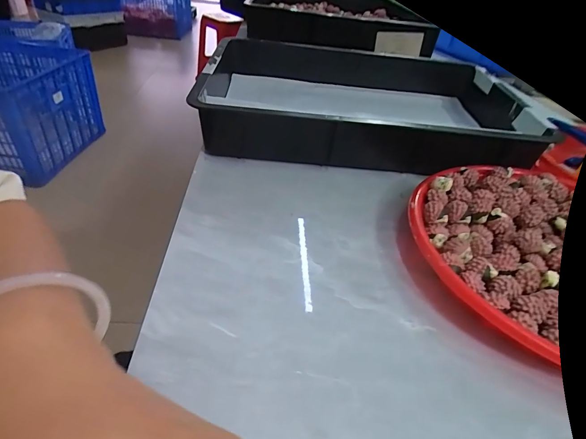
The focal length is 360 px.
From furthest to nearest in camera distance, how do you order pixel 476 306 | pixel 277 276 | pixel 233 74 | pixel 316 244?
1. pixel 233 74
2. pixel 316 244
3. pixel 277 276
4. pixel 476 306

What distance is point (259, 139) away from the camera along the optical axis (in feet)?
1.228

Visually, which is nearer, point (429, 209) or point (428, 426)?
point (428, 426)

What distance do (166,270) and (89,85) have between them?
206.1 centimetres

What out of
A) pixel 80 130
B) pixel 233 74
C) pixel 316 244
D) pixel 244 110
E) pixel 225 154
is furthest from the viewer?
pixel 80 130

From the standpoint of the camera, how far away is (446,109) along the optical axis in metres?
0.565

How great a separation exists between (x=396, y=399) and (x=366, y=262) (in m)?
0.109

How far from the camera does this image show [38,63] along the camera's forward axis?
6.485ft

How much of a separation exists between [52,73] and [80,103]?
0.647 ft

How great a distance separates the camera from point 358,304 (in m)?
0.250

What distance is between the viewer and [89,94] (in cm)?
193.3

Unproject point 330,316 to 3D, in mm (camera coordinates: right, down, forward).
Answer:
(25, 65, 239)

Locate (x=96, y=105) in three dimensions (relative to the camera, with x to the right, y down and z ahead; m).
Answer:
(-1.123, -0.652, 2.043)

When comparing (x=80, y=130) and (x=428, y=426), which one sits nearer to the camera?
(x=428, y=426)

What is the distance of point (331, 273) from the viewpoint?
271 mm

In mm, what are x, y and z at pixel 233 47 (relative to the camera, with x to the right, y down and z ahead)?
(-88, -255, 529)

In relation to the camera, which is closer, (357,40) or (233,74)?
(233,74)

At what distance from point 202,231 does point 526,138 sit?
33.1 centimetres

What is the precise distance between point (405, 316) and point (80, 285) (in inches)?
7.81

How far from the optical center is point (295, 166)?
0.394 metres

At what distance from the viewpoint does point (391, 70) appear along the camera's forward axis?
0.552 m

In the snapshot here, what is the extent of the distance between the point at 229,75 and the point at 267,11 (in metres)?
0.174

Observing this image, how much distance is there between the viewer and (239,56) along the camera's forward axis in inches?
21.27
